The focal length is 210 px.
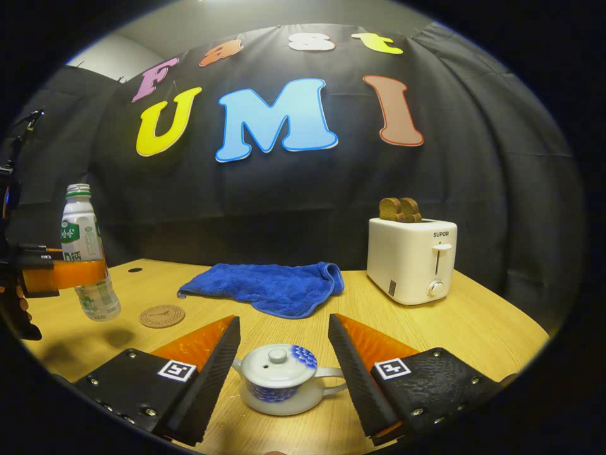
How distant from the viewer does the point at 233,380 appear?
13.9 centimetres

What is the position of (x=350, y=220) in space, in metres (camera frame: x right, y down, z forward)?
(0.129, -0.020, 0.530)

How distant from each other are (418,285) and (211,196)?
1.821 ft

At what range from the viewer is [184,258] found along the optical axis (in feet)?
1.867

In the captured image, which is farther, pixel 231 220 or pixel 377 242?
pixel 231 220

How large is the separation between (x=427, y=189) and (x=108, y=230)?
44.27 inches

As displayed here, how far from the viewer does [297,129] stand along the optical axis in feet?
1.629

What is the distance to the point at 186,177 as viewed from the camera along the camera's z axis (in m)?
0.521

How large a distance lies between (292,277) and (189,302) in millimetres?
230

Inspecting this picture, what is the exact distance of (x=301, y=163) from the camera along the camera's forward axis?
1.670 ft

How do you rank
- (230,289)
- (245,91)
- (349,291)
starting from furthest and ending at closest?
(245,91)
(349,291)
(230,289)

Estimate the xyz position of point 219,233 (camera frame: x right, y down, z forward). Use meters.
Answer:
(-0.241, 0.019, 0.543)

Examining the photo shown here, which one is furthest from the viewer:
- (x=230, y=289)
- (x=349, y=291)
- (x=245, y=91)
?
(x=245, y=91)

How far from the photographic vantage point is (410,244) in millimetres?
289

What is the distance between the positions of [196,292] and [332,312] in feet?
0.943

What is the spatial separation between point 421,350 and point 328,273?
24.7 centimetres

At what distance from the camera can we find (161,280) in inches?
16.85

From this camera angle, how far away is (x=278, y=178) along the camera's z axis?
1.684ft

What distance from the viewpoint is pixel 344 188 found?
0.520 meters

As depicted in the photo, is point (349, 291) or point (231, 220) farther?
point (231, 220)

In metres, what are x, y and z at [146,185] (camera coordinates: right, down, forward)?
(-0.536, -0.174, 0.526)

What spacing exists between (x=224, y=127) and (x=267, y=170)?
8.46 inches

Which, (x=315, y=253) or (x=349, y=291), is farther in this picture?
(x=315, y=253)
